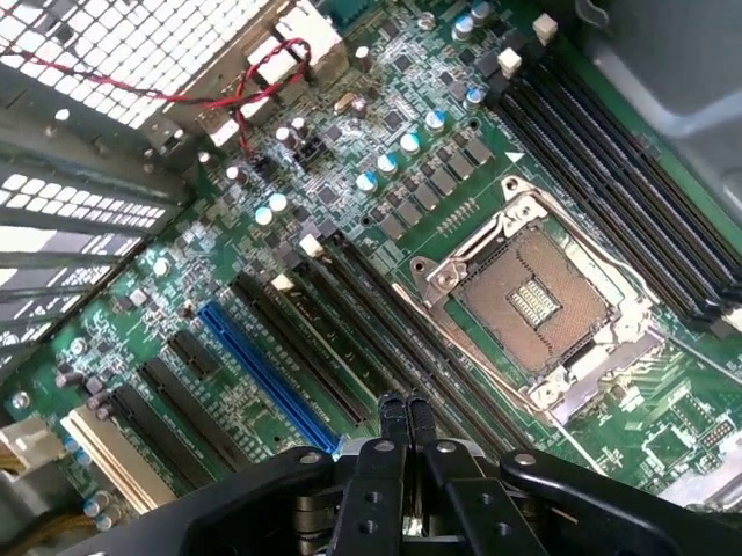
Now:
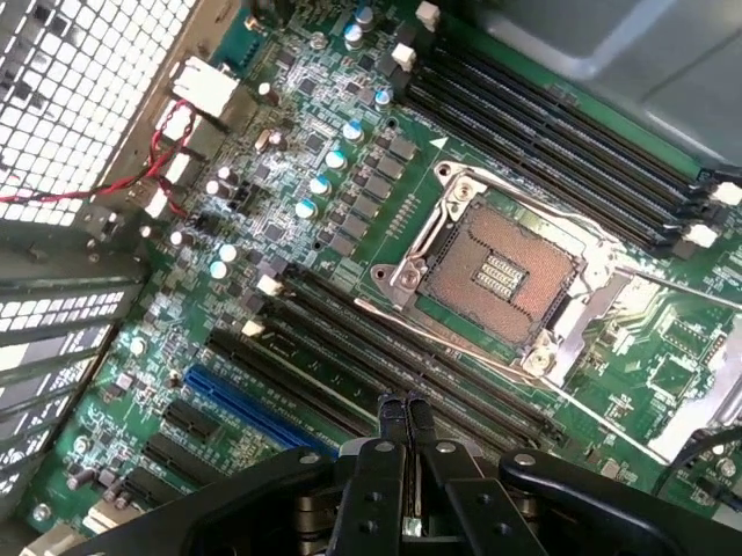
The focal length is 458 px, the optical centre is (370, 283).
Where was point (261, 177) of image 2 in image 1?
[331, 138]
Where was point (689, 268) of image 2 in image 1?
[717, 348]
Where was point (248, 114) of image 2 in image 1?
[336, 72]
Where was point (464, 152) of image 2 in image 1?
[535, 172]
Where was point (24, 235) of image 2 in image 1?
[94, 125]
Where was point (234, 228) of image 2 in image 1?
[290, 180]
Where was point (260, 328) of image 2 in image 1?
[290, 284]
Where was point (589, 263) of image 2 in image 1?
[623, 315]
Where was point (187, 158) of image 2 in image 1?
[266, 97]
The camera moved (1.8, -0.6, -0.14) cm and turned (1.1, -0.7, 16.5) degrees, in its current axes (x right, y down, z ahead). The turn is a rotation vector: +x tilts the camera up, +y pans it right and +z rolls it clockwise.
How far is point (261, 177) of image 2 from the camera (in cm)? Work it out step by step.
Same point in image 1: (331, 138)
Lens distortion: small
With the camera's turn undone = (331, 138) rotated by (-1.1, 0.7, -16.5) degrees = (299, 164)
Shift in x = 299 - 261 = 38 px
Pixels from centre = 299 - 370 = -71 px
Depth = (focal length · move right - pixels from centre · move ahead) / shift = (458 · 1.8 - (-71) · (-0.14)) / 38 = (824.4 - 9.94) / 38 = 814.46 / 38 = 21.4 cm
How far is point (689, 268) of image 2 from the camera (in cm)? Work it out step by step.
Same point in image 1: (717, 348)
Lens distortion: small
With the camera's turn undone = (717, 348) rotated by (-1.1, 0.7, -16.5) degrees = (732, 254)
Shift in x = 732 - 689 = 43 px
Pixels from centre = 732 - 370 = 362 px
Depth = (focal length · move right - pixels from centre · move ahead) / shift = (458 · 1.8 - 362 · (-0.14)) / 43 = (824.4 - (-50.68)) / 43 = 875.08 / 43 = 20.4 cm
